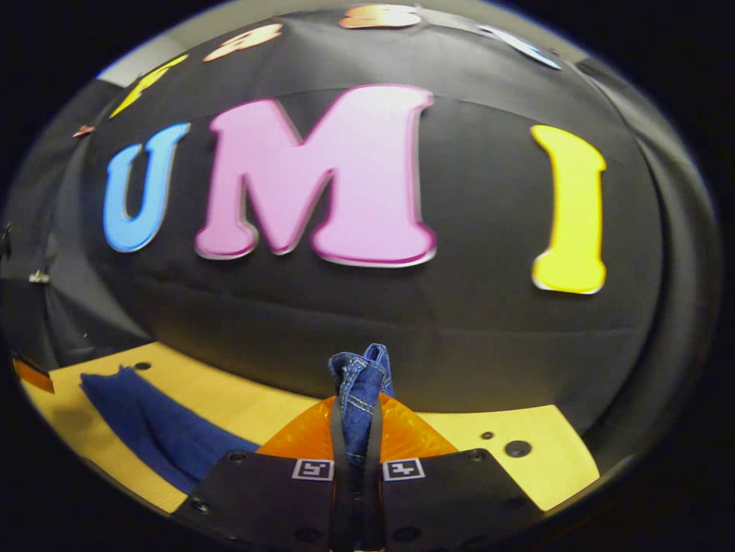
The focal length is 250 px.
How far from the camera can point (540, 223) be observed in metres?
0.24

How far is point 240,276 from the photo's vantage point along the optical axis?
31.8 centimetres

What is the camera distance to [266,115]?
242 mm

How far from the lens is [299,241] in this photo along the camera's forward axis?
0.29 meters

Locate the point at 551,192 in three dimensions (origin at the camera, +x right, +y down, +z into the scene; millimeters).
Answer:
(235, -121, 229)

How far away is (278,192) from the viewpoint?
0.27 metres

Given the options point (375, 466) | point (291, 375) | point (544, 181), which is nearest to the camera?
point (375, 466)

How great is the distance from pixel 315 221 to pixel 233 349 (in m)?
0.31

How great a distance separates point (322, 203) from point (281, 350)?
0.854ft

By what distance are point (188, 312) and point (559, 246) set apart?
1.993 ft

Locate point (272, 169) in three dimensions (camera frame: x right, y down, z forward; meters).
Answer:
(-0.117, -0.152, 0.265)

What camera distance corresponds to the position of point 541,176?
8.92 inches

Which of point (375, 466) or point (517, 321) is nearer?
point (375, 466)

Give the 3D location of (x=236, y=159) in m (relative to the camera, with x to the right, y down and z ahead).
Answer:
(-0.175, -0.181, 0.264)

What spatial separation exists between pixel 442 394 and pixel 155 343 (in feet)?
2.44

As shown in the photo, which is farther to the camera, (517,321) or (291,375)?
(291,375)

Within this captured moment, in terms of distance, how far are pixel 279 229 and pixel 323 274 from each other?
3.36 inches

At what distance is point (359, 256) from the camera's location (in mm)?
286

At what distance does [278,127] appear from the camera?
24.7 cm

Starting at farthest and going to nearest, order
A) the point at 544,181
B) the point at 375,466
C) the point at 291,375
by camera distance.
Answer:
the point at 291,375, the point at 544,181, the point at 375,466

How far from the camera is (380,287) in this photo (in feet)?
0.97

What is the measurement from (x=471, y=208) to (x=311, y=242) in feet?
0.63
